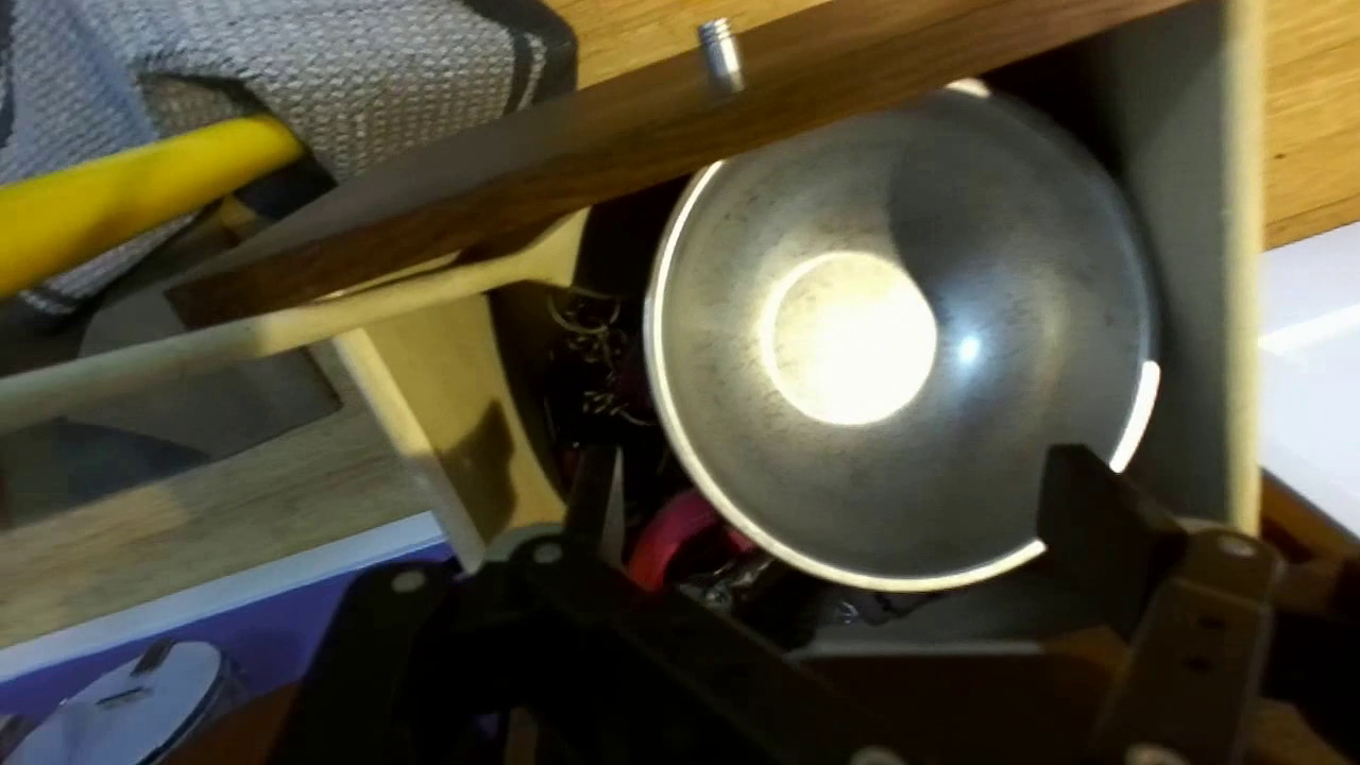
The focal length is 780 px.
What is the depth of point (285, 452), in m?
1.320
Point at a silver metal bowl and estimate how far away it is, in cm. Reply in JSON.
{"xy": [899, 333], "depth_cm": 36.1}
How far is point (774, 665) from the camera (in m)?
0.085
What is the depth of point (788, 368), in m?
0.361
